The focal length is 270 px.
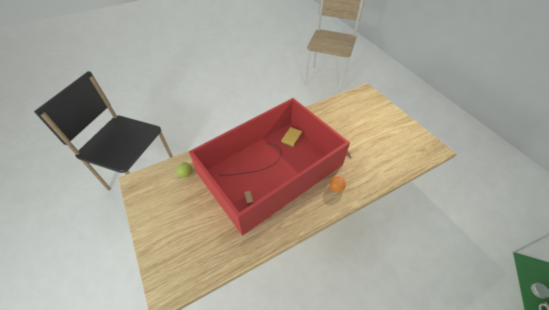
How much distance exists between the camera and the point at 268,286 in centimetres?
174.8

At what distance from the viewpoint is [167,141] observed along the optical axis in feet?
8.326

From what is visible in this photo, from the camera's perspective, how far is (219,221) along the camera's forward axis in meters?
1.169

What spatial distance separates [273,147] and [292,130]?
14.9cm

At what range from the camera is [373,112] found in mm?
1603

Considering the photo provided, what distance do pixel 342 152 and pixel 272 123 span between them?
0.404 metres

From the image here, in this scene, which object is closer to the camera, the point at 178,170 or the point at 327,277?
the point at 178,170

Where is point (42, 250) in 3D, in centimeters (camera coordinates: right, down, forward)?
(-161.1, 66.7, 189.3)

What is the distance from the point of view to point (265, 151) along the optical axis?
141.3 centimetres

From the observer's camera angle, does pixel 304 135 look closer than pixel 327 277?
Yes

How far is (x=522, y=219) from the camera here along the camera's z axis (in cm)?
203.8

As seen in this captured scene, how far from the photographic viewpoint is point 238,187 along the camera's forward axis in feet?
4.180

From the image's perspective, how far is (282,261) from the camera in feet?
6.053

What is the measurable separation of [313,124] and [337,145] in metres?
0.172

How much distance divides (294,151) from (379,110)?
24.03 inches

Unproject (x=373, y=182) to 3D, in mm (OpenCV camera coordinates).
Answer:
(469, 131, 1296)

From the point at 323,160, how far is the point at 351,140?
37.7 centimetres

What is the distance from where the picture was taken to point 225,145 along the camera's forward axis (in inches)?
51.52

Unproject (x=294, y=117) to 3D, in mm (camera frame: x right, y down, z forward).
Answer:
(111, -203, 1485)

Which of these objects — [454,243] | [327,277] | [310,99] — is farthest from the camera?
[310,99]

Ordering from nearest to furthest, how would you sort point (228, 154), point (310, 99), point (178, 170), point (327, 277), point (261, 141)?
point (178, 170)
point (228, 154)
point (261, 141)
point (327, 277)
point (310, 99)

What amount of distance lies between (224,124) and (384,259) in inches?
70.83

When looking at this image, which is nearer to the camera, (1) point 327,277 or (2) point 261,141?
(2) point 261,141
